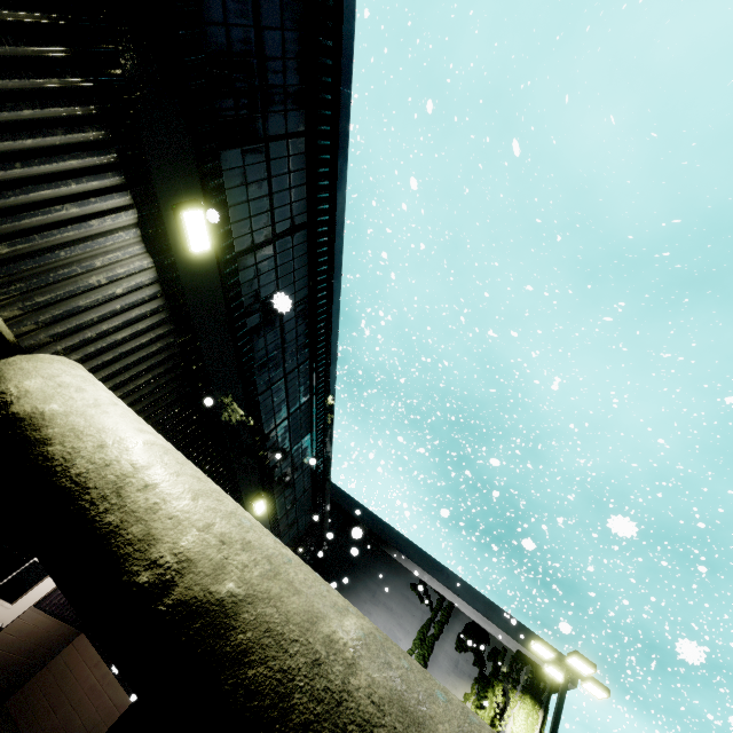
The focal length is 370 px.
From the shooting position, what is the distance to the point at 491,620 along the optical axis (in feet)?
48.3

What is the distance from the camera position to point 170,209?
3588 mm

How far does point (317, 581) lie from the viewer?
7.57 feet

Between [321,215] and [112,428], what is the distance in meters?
4.01

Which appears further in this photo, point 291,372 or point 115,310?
point 291,372

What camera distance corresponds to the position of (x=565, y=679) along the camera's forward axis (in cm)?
1241

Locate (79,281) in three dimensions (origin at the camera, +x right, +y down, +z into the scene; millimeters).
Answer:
(-2533, -753, 3236)

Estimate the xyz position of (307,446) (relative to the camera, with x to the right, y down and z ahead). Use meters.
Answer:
(-1.49, 2.01, 9.27)

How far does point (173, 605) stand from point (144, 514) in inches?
22.8

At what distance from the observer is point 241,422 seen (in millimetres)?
6203

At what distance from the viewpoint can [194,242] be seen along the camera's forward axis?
3756 millimetres

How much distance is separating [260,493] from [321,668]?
21.9 ft

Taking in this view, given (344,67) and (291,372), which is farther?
(291,372)

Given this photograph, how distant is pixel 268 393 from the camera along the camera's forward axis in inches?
265

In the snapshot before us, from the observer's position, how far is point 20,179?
262 cm

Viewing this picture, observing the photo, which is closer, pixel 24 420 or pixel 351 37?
pixel 24 420

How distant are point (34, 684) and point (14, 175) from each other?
34.6ft

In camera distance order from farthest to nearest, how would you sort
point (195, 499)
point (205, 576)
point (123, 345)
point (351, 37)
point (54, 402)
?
point (351, 37)
point (123, 345)
point (54, 402)
point (195, 499)
point (205, 576)

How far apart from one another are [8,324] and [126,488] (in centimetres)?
185

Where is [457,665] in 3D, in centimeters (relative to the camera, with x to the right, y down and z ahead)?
(357, 1174, 1437)

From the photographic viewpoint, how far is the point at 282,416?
7539 millimetres

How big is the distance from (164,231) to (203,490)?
2.61 m

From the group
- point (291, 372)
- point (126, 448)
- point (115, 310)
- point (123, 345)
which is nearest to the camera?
point (126, 448)
